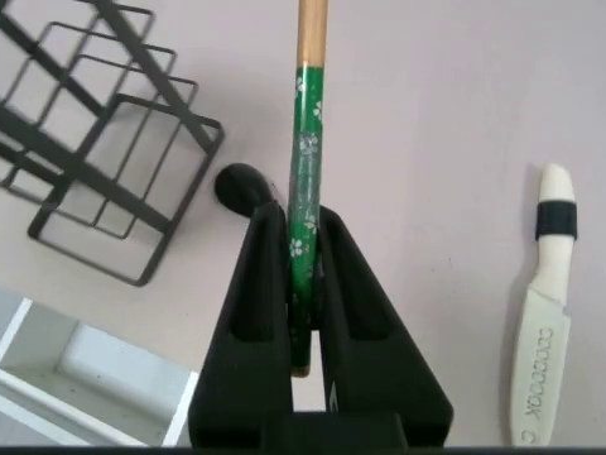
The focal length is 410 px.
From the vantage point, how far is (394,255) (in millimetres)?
301

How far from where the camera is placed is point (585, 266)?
292 millimetres

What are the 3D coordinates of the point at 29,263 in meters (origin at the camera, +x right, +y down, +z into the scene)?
(-0.223, 0.029, 0.314)

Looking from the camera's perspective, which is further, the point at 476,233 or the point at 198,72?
the point at 198,72

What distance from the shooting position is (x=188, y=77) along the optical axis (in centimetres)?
37.0

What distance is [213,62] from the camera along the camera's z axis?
0.38 meters

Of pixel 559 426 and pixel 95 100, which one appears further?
pixel 95 100

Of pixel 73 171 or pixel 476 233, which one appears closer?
pixel 73 171

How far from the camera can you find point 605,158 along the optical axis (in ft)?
1.05

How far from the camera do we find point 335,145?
1.105 ft

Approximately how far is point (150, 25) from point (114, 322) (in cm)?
29.3

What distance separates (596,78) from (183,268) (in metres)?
0.36

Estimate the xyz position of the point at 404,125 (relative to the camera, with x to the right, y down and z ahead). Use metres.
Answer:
(0.081, -0.083, 0.340)

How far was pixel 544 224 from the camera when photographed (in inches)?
11.58

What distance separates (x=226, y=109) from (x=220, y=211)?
0.10 m

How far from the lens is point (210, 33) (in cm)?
39.0

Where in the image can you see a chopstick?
[304,151]

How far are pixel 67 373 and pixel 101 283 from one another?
1.687 feet
